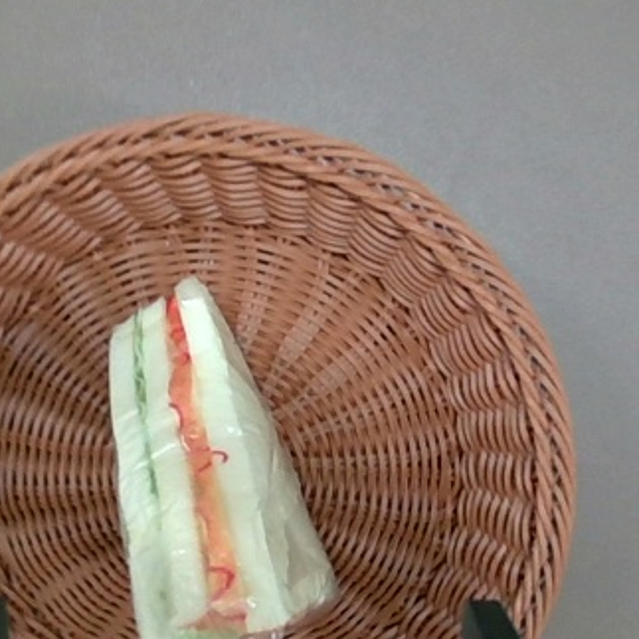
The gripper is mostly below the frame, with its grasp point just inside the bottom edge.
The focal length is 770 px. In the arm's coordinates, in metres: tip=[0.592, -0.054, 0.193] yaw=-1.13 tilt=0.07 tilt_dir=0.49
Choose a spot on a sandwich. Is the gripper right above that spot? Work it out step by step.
Sandwich: pixel (204, 485)
Where the gripper would land: (261, 499)
Error right in the picture ≈ -0.018 m
Error up in the picture ≈ 0.004 m
Picture right, in the arm's axes = (cos(yaw), sin(yaw)) = (cos(-1.13), sin(-1.13)) = (0.427, -0.904)
Picture up, in the arm's axes = (-sin(yaw), cos(yaw)) = (0.904, 0.427)
Move = error right · picture right + error up · picture up = -0.018 · (0.427, -0.904) + 0.004 · (0.904, 0.427) = (-0.004, 0.018) m
New position = tip + move = (0.592, -0.054) + (-0.004, 0.018) = (0.588, -0.036) m
Length of the move = √((-0.004)² + 0.018²) = 0.018 m
Lined up (within 0.02 m)? 0.018 < 0.02, so yes
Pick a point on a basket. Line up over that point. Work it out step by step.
Basket: pixel (452, 376)
Where the gripper would land: (261, 499)
Error right in the picture ≈ 0.081 m
Error up in the picture ≈ 0.030 m
Picture right, in the arm's axes = (cos(yaw), sin(yaw)) = (cos(-1.13), sin(-1.13)) = (0.427, -0.904)
Picture up, in the arm's axes = (-sin(yaw), cos(yaw)) = (0.904, 0.427)
Move = error right · picture right + error up · picture up = 0.081 · (0.427, -0.904) + 0.030 · (0.904, 0.427) = (0.062, -0.060) m
New position = tip + move = (0.592, -0.054) + (0.062, -0.060) = (0.654, -0.114) m
Length of the move = √(0.062² + (-0.060)²) = 0.086 m
Lined up before moving (within 0.02 m)? 0.086 ≥ 0.02, so no
